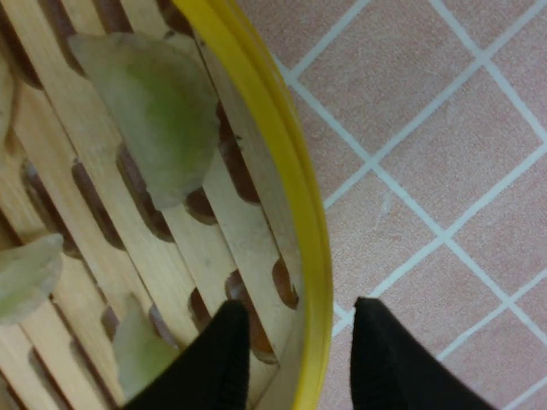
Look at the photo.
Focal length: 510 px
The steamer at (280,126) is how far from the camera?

0.111 meters.

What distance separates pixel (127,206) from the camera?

0.156 meters.

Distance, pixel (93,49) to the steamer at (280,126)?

0.063 meters.

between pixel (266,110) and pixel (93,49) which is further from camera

Pixel (93,49).

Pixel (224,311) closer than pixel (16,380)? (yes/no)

Yes.

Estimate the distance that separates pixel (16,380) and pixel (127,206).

0.075 meters.

